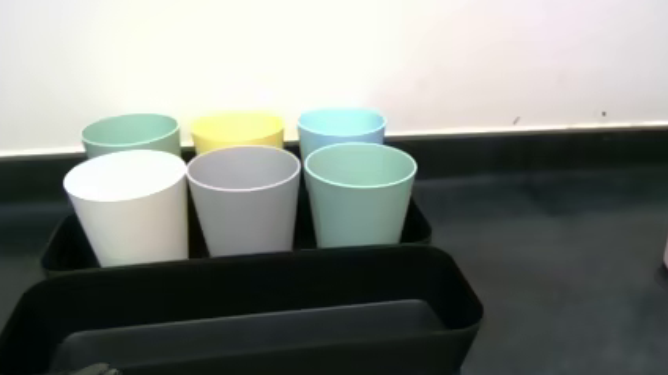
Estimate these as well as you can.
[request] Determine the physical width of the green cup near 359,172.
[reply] 0.069 meters.
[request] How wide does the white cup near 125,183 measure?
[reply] 0.070 meters.
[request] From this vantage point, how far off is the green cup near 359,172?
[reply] 0.405 meters.
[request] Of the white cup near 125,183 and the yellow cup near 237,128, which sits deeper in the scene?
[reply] The yellow cup.
